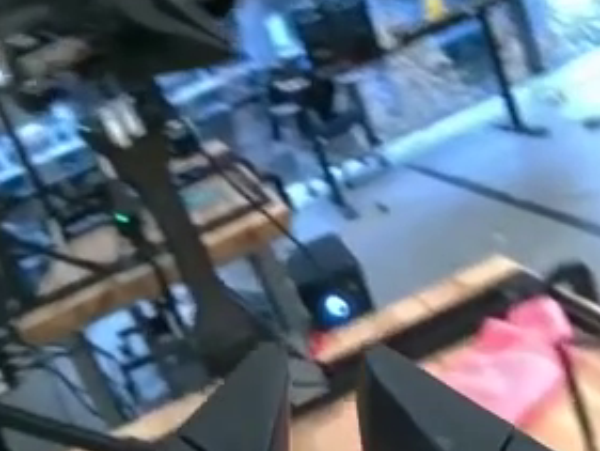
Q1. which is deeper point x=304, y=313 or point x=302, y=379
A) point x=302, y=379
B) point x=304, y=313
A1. B

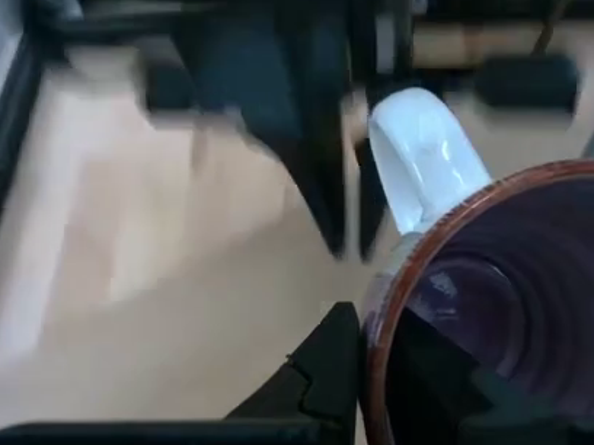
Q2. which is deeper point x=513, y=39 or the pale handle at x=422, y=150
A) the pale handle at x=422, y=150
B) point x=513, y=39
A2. B

